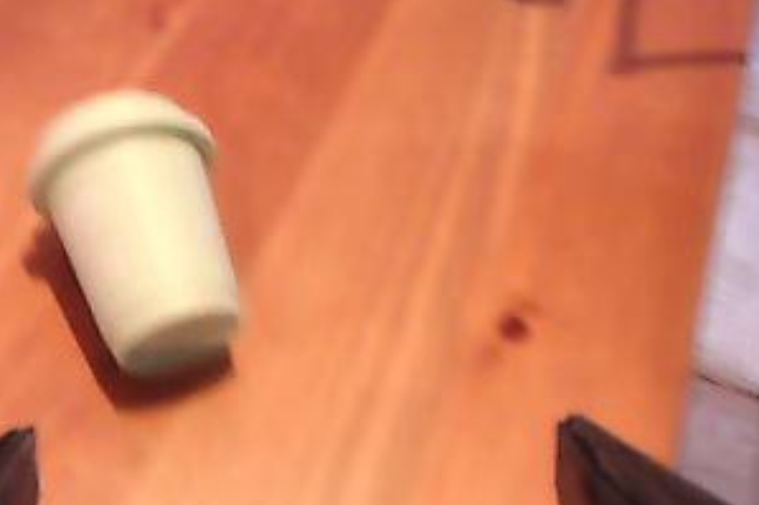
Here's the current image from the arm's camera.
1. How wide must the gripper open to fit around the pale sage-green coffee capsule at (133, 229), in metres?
0.029 metres
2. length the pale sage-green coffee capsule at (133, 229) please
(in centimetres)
5.3 centimetres
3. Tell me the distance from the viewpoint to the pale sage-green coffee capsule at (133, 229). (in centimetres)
20.2 centimetres
